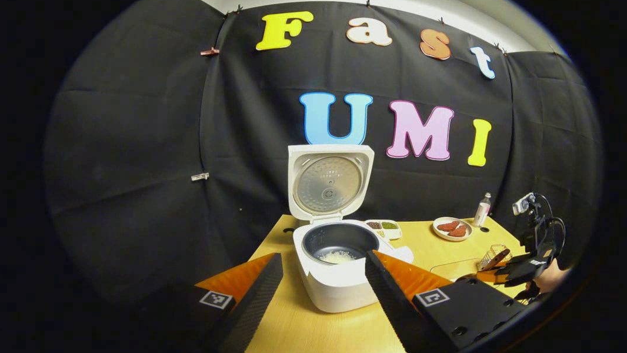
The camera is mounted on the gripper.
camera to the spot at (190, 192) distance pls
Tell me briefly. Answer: From the viewpoint of this photo, the spot at (190, 192) is 0.741 metres away.
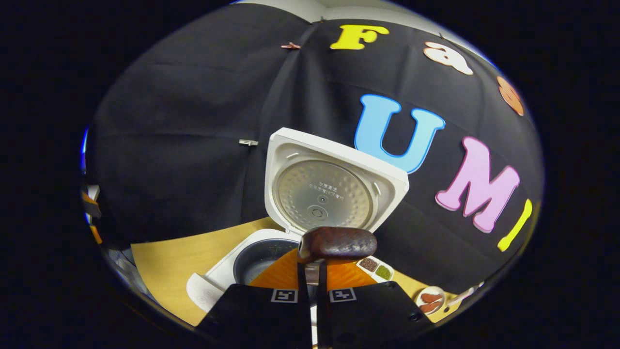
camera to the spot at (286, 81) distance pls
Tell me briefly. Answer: From the viewpoint of this photo, the spot at (286, 81) is 0.724 metres away.
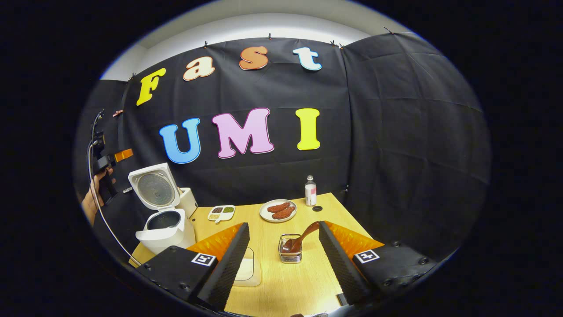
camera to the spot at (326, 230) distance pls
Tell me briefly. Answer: From the viewpoint of this photo, the spot at (326, 230) is 0.117 metres away.
